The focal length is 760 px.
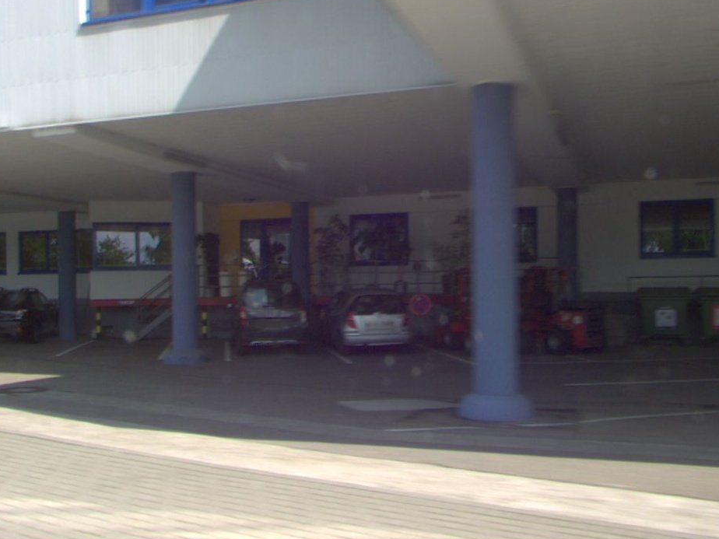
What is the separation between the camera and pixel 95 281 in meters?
25.0

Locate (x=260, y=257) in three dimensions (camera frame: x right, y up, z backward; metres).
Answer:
(-3.79, 0.41, -29.26)

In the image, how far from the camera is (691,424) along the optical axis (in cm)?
925

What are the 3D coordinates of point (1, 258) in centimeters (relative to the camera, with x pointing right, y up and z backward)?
(-1515, 43, -3238)

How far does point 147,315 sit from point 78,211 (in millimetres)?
4004

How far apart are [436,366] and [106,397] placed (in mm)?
7231

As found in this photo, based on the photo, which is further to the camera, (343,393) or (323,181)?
(323,181)

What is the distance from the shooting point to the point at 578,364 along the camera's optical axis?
641 inches

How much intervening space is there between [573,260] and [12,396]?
14.3 m

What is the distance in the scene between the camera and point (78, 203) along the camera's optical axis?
25190 millimetres

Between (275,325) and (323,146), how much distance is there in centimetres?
470

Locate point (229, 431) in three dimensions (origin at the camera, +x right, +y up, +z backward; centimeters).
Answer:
(-145, -175, -856)

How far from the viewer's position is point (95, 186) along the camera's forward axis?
21.3 metres

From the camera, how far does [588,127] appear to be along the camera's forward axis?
14033 millimetres

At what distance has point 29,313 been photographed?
75.8ft

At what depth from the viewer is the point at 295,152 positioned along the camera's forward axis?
16.3 meters

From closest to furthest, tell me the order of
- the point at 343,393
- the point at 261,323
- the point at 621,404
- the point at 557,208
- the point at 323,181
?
1. the point at 621,404
2. the point at 343,393
3. the point at 261,323
4. the point at 323,181
5. the point at 557,208

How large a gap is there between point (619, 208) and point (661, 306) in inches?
150

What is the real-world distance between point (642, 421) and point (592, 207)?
538 inches

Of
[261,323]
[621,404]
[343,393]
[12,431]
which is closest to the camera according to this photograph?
[12,431]

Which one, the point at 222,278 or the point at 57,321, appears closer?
the point at 222,278

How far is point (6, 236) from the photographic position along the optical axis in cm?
2839

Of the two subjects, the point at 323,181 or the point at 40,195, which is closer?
the point at 323,181
